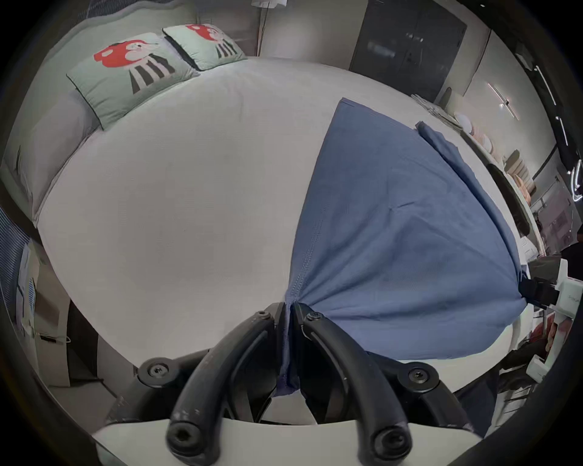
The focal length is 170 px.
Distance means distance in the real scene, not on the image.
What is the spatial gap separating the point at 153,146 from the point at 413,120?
2.176 feet

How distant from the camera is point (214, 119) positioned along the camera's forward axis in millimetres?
216

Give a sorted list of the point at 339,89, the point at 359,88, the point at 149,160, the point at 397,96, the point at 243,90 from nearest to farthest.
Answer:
the point at 149,160 < the point at 243,90 < the point at 339,89 < the point at 359,88 < the point at 397,96

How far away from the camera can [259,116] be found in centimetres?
22.6

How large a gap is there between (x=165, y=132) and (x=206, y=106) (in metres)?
0.101

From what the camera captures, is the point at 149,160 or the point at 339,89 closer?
the point at 149,160

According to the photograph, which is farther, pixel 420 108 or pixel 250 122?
pixel 420 108

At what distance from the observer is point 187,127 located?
0.203 meters

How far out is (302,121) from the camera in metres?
0.231

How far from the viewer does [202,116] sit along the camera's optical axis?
221mm

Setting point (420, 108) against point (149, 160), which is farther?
point (420, 108)

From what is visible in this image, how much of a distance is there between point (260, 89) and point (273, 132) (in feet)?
0.720

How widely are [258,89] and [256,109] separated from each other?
0.424 feet

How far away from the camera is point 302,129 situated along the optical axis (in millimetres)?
221

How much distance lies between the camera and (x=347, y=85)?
0.446 meters

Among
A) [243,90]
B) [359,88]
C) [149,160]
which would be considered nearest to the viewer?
[149,160]

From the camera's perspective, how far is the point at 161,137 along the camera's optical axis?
190 millimetres

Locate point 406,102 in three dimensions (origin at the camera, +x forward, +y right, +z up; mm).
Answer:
(557, 559, 638)

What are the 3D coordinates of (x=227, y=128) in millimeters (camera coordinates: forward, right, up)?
(204, -90, 146)

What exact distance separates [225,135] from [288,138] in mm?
86

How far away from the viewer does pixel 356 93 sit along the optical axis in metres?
0.389

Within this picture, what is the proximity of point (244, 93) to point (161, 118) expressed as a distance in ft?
0.590

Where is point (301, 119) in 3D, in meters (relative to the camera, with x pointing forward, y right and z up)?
(0.235, 0.016, 0.180)
